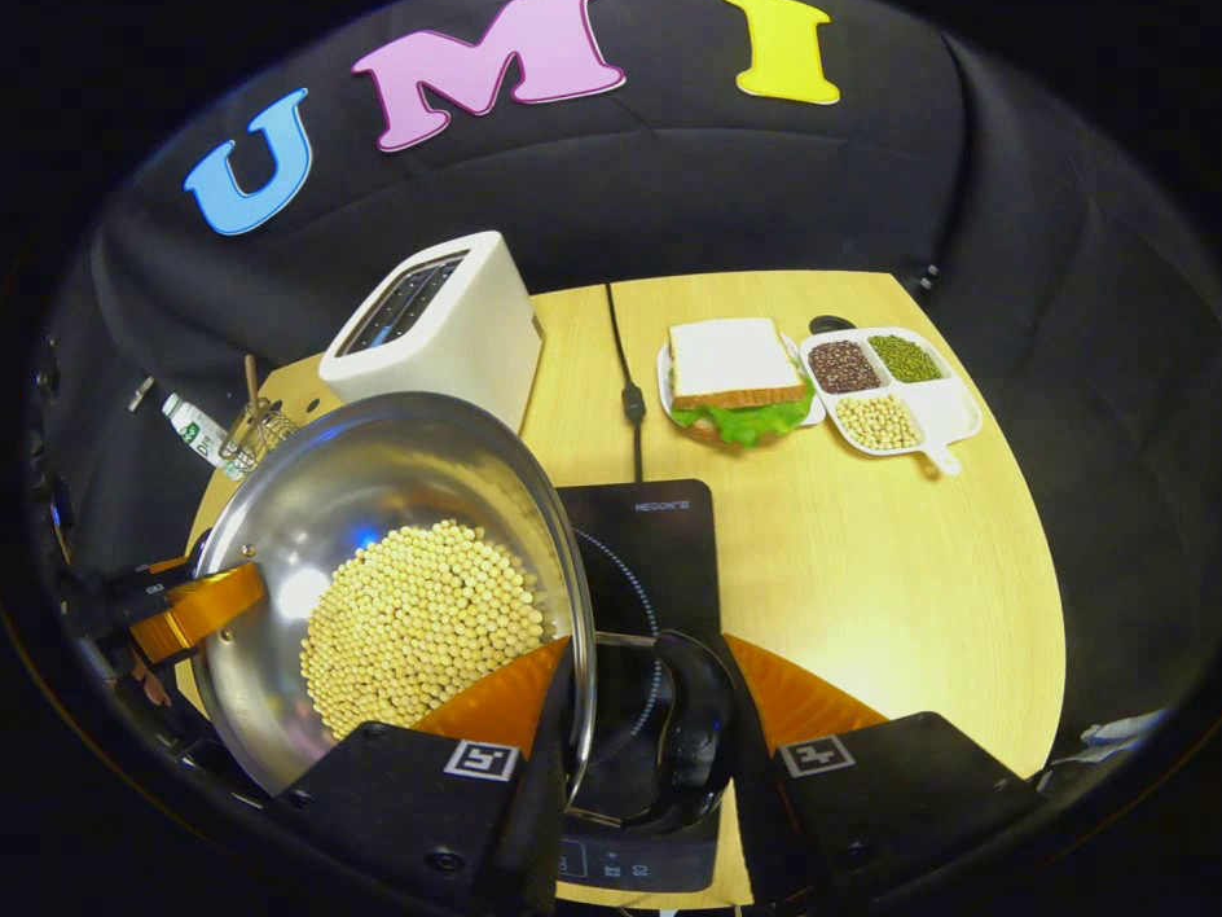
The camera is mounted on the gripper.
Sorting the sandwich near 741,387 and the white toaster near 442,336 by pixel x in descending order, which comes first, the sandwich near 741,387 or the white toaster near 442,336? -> the sandwich
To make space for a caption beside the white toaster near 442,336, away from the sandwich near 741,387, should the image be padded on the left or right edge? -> left
